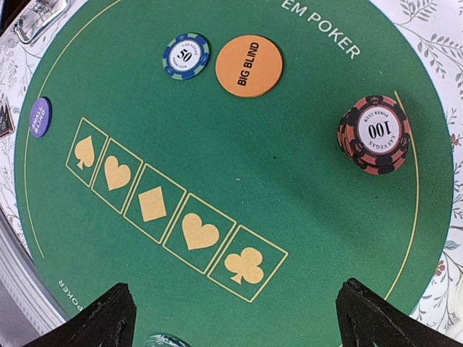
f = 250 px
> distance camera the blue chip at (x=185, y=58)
17.6 centimetres
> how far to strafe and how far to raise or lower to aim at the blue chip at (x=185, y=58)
left by 3.8 centimetres and up by 9.3 centimetres
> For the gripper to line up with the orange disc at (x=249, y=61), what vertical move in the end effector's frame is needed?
up by 8.9 centimetres
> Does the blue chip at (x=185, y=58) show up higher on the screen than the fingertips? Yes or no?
yes
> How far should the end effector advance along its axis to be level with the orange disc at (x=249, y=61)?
12.1 centimetres
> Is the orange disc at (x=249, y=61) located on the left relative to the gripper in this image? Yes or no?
no
